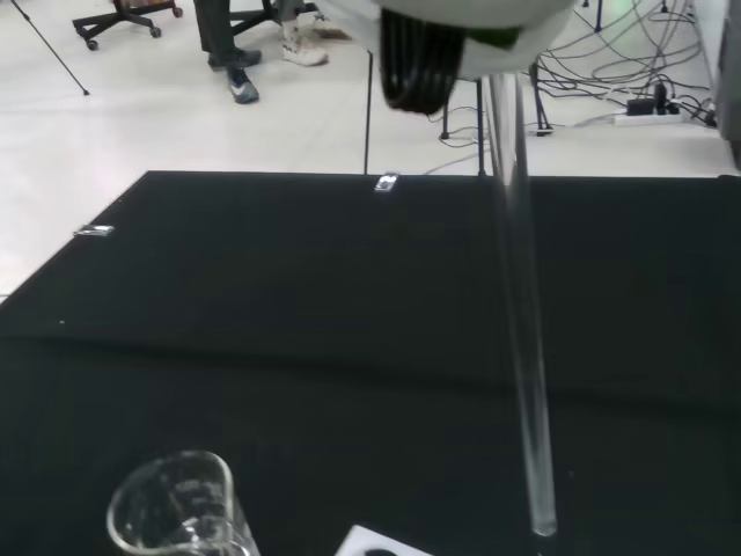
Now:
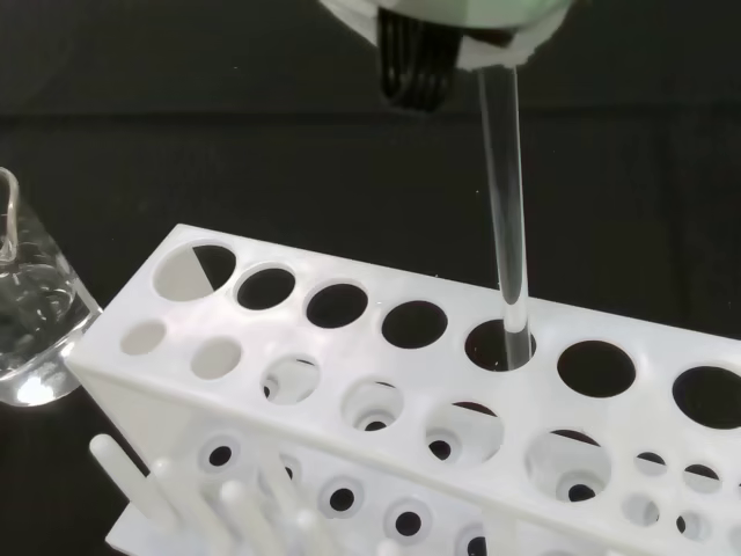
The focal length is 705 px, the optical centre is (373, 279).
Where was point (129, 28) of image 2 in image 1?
[265, 269]
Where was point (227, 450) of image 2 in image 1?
out of view
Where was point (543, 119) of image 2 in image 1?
[626, 408]
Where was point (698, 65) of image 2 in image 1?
out of view
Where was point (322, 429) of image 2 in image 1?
out of view
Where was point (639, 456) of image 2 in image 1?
out of view
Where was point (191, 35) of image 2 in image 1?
[319, 282]
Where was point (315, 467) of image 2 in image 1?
out of view
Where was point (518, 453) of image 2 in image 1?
out of view
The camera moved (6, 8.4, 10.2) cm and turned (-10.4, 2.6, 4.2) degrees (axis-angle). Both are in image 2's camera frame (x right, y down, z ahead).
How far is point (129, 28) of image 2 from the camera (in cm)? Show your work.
In image 1: (265, 269)
Lens distortion: small
With the camera's turn undone = (265, 269) rotated by (10.4, -2.6, -4.2) degrees = (224, 148)
Shift in y = 148 - 28 = 120 px
Pixels from centre = 148 - 279 = -131 px
Depth = (focal length * move down - pixels from centre * move ahead) / shift = (705 * 8.4 - (-131) * 10.2) / 120 = (5922 - (-1336.2)) / 120 = 7258.2 / 120 = 60.5 cm
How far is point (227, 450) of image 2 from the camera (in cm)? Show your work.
In image 1: out of view, so can't triangulate
Depth by eye ≈ 30.9 cm
